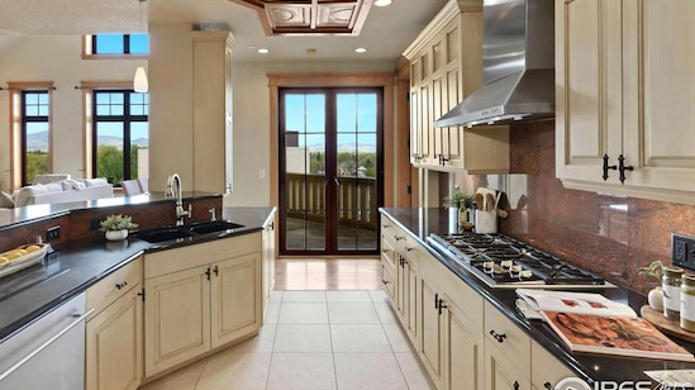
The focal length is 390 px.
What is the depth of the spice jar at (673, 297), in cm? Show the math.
Opposite edges: (672, 267), (668, 319)
Actual size ≈ 17.1 cm
Size in the image = √((672 − 668)² + (319 − 267)²) = 52 px
Distance = focal length × actual size / size in the image = 390 × 17.1 / 52 = 128.3 cm
